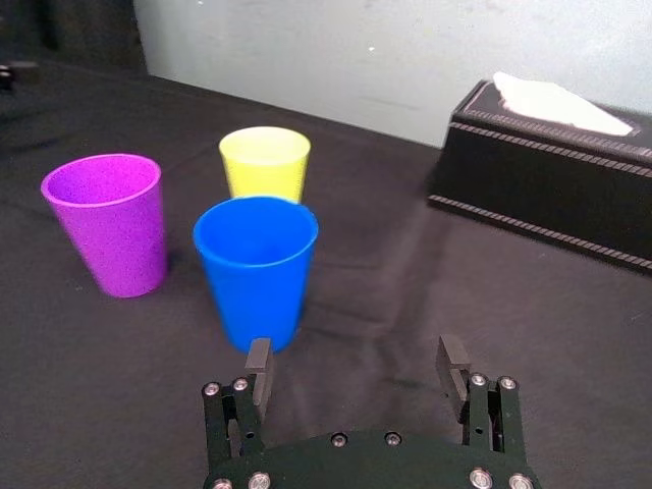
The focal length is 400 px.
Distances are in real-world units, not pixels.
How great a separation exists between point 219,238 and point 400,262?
157mm

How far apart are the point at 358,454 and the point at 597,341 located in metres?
0.240

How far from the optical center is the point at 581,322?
0.291 meters

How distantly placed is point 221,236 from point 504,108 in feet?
0.912

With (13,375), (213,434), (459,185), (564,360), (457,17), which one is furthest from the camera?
(457,17)

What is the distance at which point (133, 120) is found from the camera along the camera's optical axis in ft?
1.671

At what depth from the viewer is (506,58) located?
0.643 m

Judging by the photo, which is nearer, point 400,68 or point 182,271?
point 182,271

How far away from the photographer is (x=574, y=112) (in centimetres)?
33.9

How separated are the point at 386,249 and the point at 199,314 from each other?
16.0 centimetres

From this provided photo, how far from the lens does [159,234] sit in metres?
0.263

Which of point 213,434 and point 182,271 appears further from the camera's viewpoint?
point 182,271

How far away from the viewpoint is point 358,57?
2.476 ft

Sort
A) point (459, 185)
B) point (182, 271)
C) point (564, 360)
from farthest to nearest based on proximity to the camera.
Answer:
point (459, 185)
point (182, 271)
point (564, 360)

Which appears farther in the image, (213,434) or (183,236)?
(183,236)

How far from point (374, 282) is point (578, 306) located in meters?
0.157

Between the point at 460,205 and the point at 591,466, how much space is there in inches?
9.19

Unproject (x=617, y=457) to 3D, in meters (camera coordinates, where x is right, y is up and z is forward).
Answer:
(0.155, -0.111, 0.214)

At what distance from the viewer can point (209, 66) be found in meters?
0.924

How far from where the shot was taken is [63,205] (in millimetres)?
216

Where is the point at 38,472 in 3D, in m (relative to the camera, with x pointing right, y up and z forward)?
(-0.137, -0.104, 0.187)

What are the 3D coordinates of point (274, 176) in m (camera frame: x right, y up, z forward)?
(-0.038, 0.051, 0.278)

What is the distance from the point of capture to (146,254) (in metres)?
0.257
